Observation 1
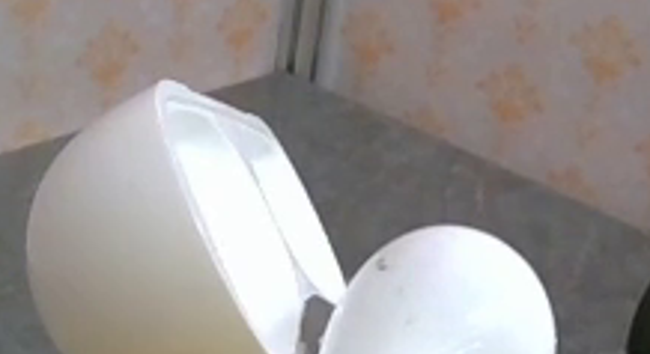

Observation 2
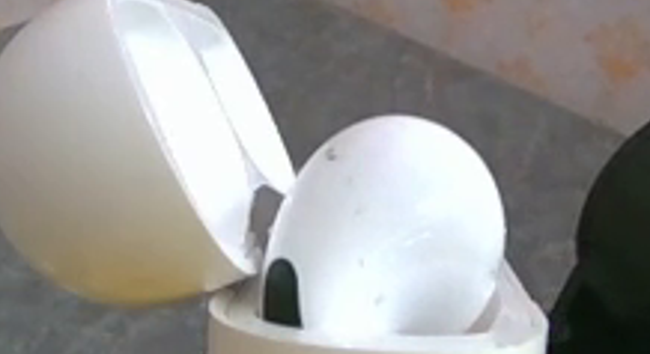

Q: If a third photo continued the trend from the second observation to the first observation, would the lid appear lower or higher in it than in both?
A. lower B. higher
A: A
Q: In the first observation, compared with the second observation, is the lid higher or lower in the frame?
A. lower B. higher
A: A
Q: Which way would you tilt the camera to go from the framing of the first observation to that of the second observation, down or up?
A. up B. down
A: B
